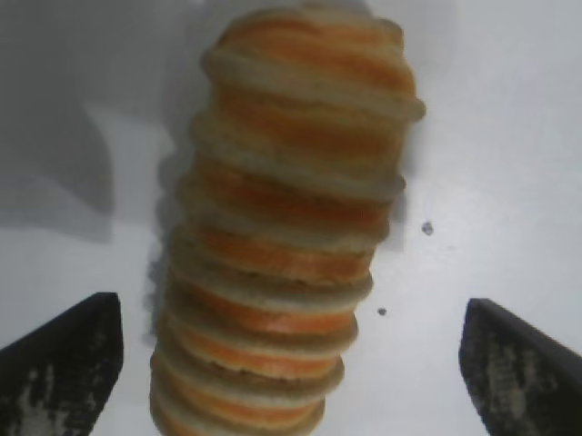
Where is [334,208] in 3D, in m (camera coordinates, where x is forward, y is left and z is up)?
(0.102, -0.009, 0.000)

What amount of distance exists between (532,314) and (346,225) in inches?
3.55

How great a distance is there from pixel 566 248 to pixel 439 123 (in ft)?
0.19

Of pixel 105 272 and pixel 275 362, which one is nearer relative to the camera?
pixel 275 362

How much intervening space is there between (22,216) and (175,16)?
0.250ft

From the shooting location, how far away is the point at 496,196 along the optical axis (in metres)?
0.14

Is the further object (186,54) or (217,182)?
(186,54)

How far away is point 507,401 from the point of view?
101mm

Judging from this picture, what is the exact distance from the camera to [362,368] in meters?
0.16

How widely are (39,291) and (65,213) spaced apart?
29 mm

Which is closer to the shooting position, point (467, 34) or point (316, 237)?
point (316, 237)

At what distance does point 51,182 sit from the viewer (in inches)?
5.52

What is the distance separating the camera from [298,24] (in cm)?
10.1

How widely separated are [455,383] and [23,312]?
0.484ft

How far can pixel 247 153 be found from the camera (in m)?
0.10

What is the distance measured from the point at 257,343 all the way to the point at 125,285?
6.6 cm

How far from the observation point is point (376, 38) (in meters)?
0.11

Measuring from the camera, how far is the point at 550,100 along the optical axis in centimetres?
13.3

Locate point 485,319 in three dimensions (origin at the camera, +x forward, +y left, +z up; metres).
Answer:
(0.110, -0.045, -0.026)

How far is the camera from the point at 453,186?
0.464 feet

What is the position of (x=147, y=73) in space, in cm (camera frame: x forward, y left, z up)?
(13.0, 4.1, 3.7)
